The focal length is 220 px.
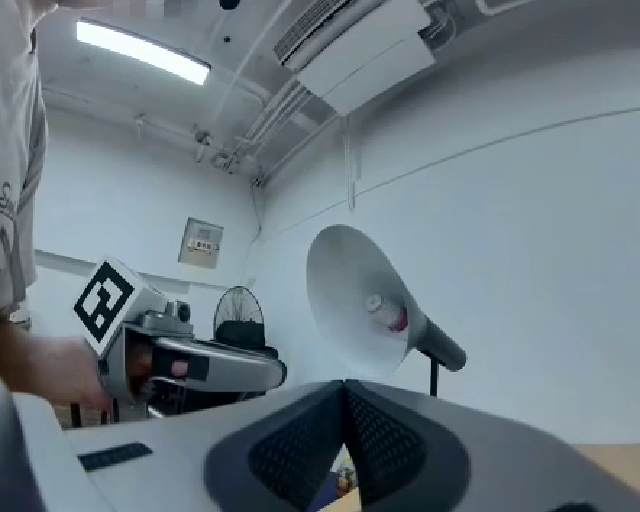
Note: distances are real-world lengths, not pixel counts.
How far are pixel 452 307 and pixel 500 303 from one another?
0.712 feet

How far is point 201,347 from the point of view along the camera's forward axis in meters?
0.138

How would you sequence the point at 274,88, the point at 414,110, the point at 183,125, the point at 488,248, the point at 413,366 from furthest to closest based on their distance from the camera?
the point at 183,125 → the point at 274,88 → the point at 414,110 → the point at 413,366 → the point at 488,248

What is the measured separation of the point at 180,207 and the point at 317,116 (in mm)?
1903

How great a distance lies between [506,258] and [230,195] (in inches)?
120.31

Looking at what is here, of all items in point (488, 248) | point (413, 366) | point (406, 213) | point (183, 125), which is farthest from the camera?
point (183, 125)

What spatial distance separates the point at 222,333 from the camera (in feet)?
4.423

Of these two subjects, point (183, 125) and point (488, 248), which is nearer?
point (488, 248)

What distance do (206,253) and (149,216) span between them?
787mm

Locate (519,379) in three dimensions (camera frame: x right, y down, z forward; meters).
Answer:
(0.764, 0.476, 0.561)

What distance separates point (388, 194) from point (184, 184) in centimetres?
247.8

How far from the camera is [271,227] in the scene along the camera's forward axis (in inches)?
105.43

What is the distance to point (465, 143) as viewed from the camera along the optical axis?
3.286ft

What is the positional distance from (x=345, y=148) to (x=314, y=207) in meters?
0.590

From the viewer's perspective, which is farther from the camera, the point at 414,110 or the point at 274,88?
the point at 274,88

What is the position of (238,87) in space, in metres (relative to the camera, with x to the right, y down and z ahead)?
(-0.808, -1.595, 1.795)

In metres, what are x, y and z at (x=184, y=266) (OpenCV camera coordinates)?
(-1.578, 0.104, 2.393)

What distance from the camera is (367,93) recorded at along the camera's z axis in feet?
4.749

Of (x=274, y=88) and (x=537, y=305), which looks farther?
(x=274, y=88)

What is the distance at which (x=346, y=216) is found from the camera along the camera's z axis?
5.377 feet

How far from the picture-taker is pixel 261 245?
110.36 inches

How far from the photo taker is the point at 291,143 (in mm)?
2568

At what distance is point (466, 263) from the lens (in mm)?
872
